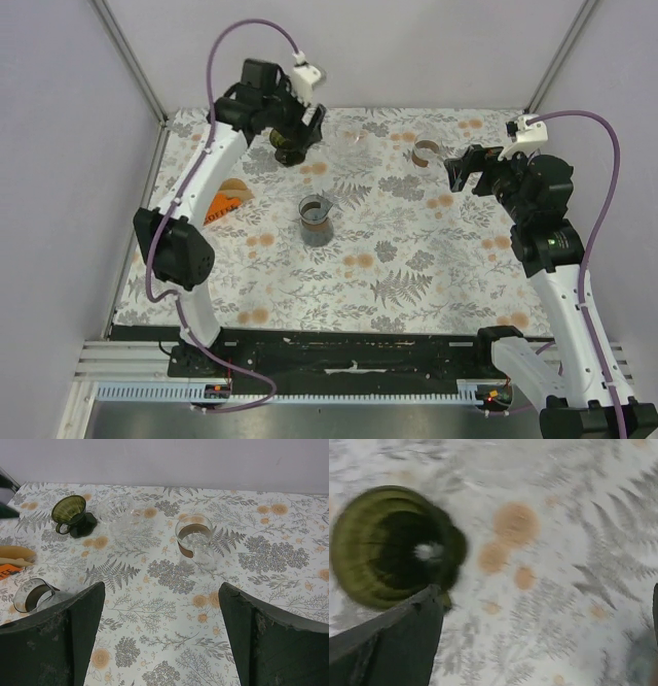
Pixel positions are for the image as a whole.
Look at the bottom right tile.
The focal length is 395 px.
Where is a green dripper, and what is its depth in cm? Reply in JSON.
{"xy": [390, 548], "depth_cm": 38.3}
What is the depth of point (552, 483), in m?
0.406
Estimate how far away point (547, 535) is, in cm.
40.3
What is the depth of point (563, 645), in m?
0.394
